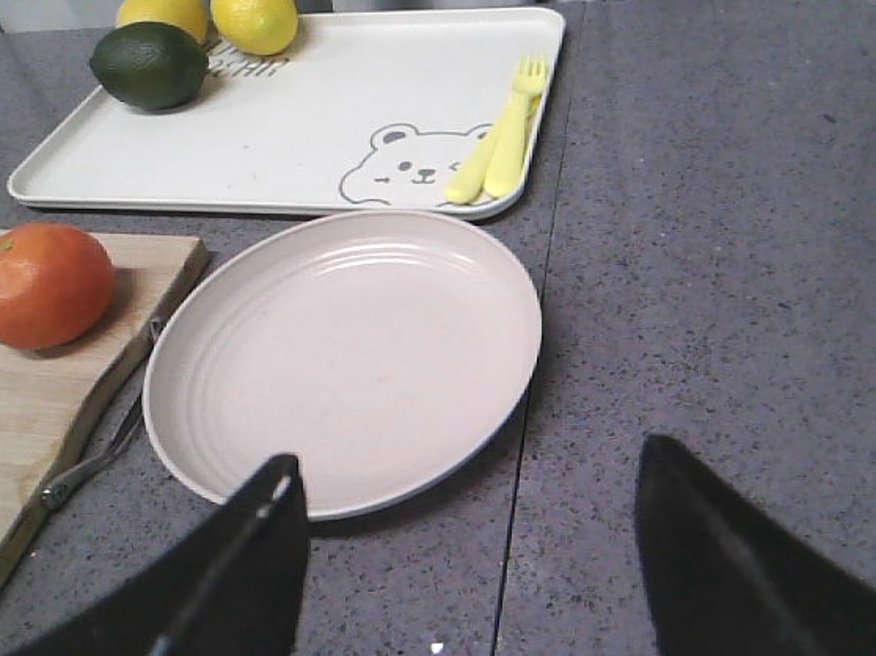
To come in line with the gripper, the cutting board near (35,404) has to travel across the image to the right.
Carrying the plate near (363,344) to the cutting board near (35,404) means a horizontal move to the left in the frame.
